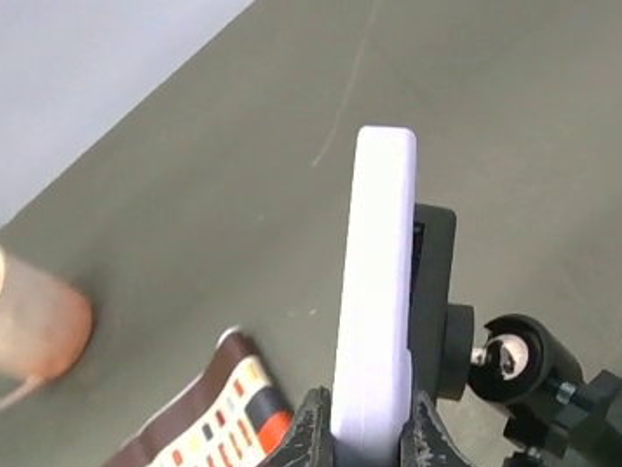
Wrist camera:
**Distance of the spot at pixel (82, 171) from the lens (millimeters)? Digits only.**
720

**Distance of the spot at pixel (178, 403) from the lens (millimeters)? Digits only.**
493

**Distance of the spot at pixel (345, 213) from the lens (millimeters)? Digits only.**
491

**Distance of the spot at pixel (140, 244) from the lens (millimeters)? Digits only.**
608

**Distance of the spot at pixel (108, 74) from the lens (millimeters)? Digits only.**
744

